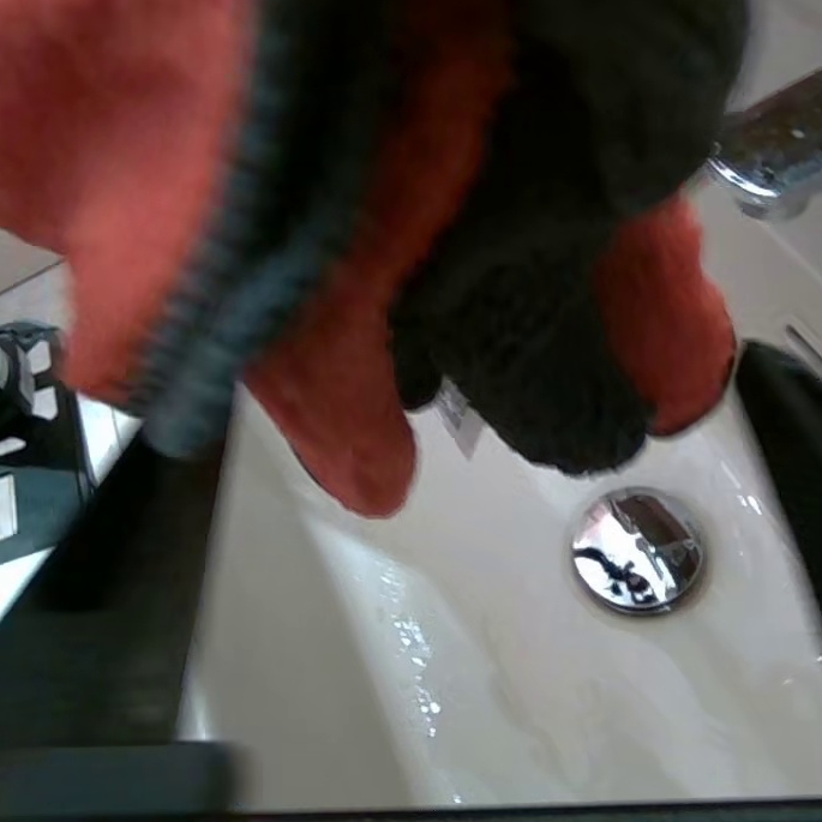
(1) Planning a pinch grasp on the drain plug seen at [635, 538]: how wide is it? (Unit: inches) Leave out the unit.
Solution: 2.7
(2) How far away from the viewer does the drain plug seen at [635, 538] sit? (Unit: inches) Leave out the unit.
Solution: 16.5
